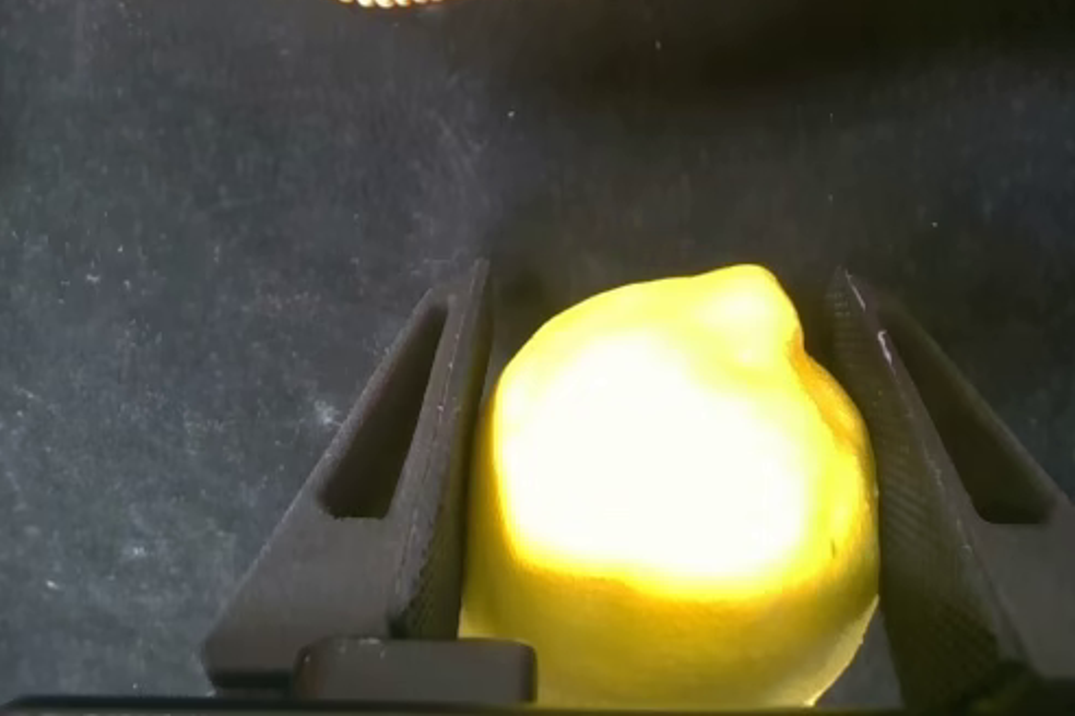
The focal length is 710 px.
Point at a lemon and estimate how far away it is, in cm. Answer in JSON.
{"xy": [674, 542], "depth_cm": 9.3}
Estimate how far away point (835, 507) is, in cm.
9.6
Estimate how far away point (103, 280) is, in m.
0.13
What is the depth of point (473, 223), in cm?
12.7
